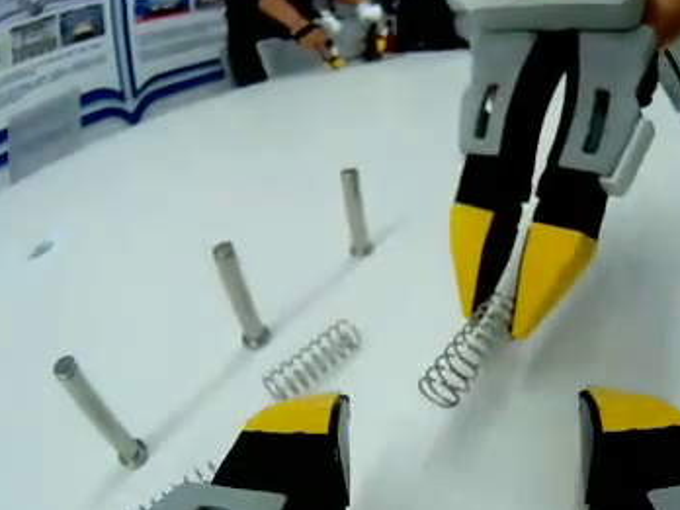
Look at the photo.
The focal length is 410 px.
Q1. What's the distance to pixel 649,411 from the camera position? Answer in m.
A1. 0.074 m

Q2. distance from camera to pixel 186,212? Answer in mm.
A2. 400 mm

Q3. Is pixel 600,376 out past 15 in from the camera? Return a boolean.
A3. False

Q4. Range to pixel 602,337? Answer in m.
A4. 0.171 m

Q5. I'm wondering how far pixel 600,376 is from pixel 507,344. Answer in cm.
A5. 4.8 cm

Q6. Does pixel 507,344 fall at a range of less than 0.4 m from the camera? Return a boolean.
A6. True

